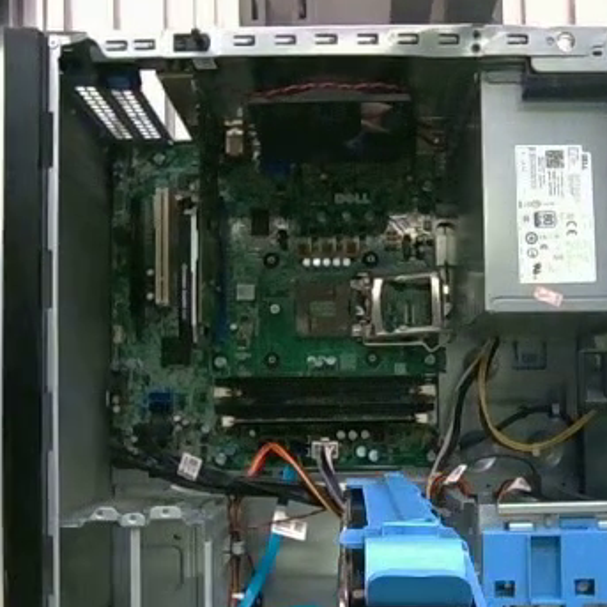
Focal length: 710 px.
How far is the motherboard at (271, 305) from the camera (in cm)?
52.8
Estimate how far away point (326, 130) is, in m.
0.43
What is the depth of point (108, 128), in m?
0.50
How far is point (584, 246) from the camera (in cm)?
38.8
